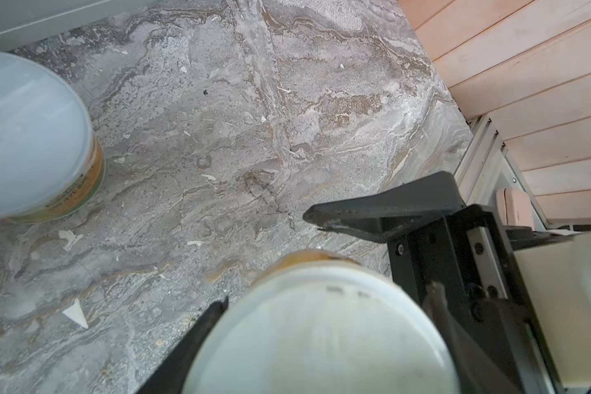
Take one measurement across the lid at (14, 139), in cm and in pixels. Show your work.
Real size ≈ 7.2 cm
Edges: (14, 55), (14, 214)
Apparent size = 214 - 55 = 159 px
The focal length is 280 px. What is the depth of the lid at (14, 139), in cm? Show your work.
Distance from the camera = focal length × real size / apparent size = 280 × 7.2 / 159 = 12.7 cm
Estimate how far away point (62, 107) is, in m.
0.14
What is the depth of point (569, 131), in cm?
50.7
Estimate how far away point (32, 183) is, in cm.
13.2
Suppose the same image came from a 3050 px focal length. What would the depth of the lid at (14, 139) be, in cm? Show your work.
Distance from the camera = focal length × real size / apparent size = 3050 × 7.2 / 159 = 138.1 cm
